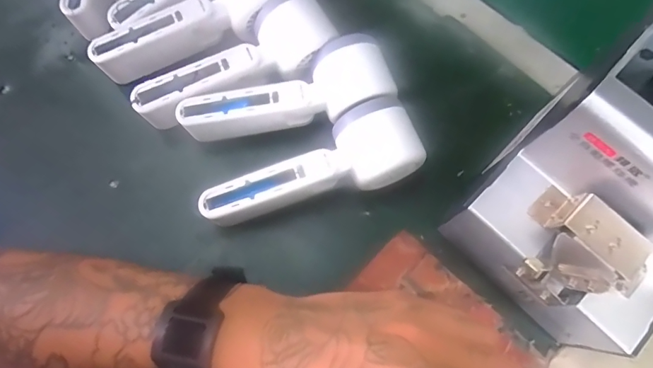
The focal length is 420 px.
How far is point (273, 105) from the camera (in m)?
0.307
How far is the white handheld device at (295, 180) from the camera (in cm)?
31.8
